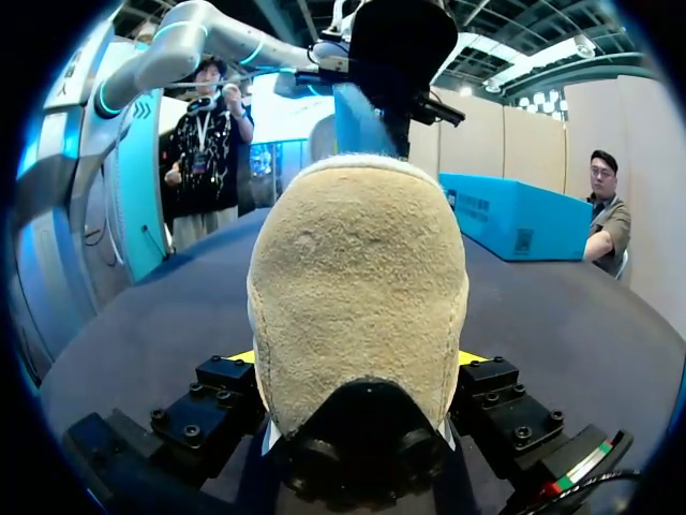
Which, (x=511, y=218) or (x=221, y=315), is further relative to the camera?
(x=511, y=218)

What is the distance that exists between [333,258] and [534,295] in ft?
0.97

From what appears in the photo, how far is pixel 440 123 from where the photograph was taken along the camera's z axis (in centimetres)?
183.4

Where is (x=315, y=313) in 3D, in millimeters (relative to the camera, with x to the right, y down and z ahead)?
(-12, 14, 60)

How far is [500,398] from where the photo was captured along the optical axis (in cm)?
5.8

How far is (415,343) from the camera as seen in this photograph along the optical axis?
6.1 cm

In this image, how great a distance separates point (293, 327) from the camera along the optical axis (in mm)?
61

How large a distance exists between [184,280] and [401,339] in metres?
0.34

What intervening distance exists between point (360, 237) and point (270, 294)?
3.1 centimetres

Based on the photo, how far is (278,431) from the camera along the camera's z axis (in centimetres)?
6.6

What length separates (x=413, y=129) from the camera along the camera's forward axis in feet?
5.77

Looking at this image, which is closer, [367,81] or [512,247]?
[367,81]

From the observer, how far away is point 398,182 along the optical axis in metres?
0.06

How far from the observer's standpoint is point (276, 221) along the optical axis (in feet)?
0.21

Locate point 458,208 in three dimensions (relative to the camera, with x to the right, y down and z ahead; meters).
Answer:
(0.250, -0.138, 0.514)

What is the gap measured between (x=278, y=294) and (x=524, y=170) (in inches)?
113.35

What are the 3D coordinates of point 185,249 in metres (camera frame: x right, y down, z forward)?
(-0.378, -0.032, 0.390)

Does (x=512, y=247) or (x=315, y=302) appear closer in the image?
(x=315, y=302)

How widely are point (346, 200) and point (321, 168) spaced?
0.01m

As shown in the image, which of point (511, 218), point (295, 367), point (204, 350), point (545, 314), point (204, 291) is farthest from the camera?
point (511, 218)

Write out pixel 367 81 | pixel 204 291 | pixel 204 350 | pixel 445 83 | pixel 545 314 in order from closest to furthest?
pixel 367 81, pixel 204 350, pixel 545 314, pixel 204 291, pixel 445 83

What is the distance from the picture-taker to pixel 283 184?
2077mm

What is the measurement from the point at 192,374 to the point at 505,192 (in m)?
0.48
